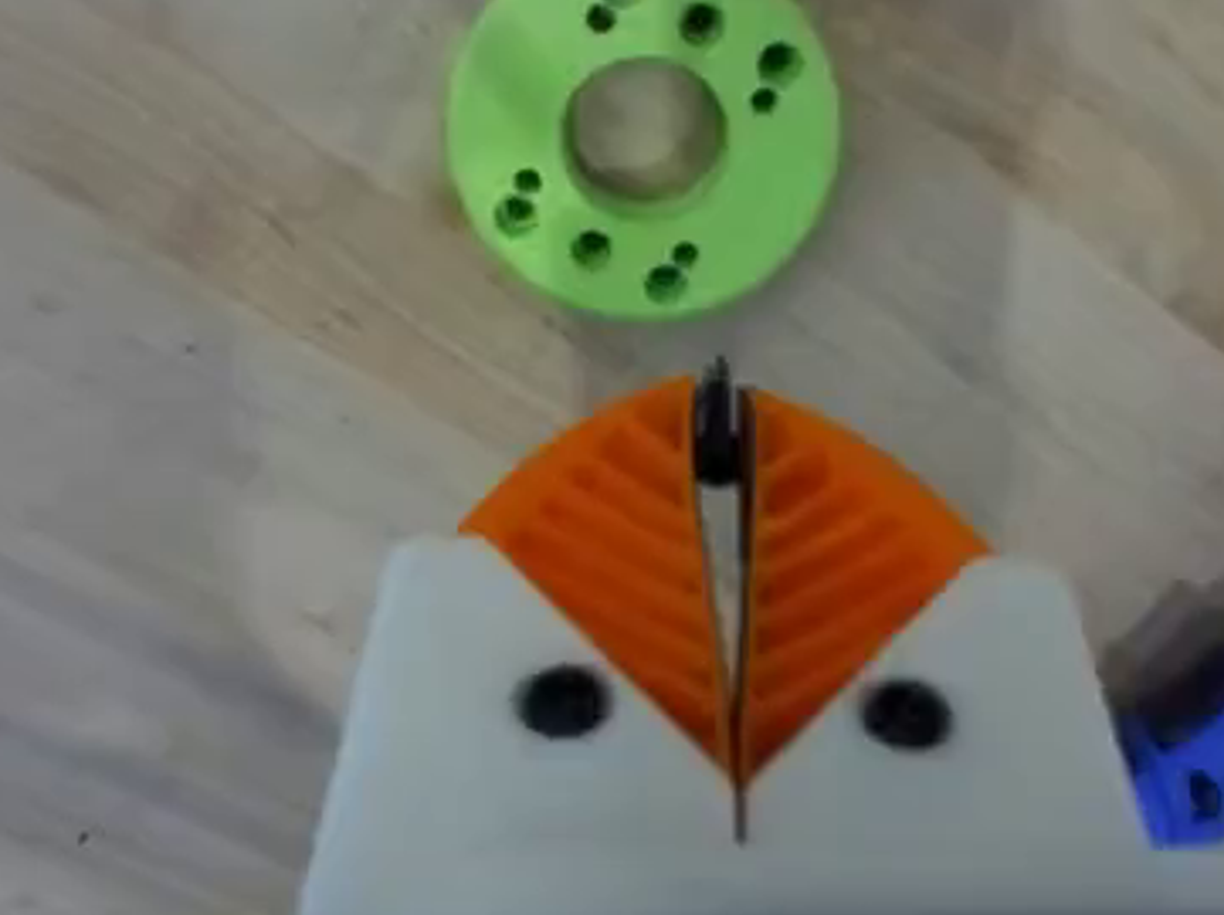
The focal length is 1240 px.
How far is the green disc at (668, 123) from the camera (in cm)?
27.7
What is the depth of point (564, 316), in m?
0.318
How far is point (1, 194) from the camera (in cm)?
29.3
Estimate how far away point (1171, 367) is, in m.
0.338
